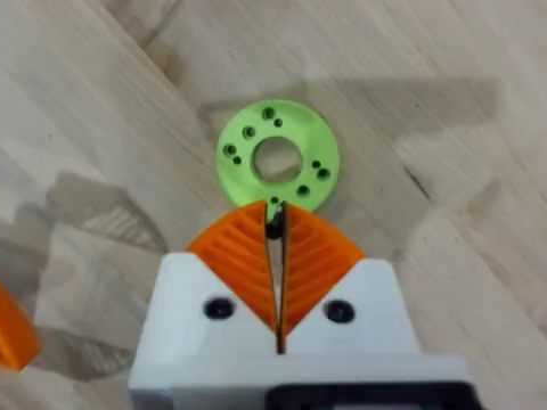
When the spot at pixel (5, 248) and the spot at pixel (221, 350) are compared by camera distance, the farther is the spot at pixel (5, 248).
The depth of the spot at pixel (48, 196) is 334 millimetres.
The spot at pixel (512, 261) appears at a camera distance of 324 millimetres.
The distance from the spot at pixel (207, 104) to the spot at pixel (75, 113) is 103 millimetres.
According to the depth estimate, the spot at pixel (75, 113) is 317 millimetres from the camera.
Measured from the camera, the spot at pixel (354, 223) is 324 millimetres away.
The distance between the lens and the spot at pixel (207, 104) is 309 millimetres.
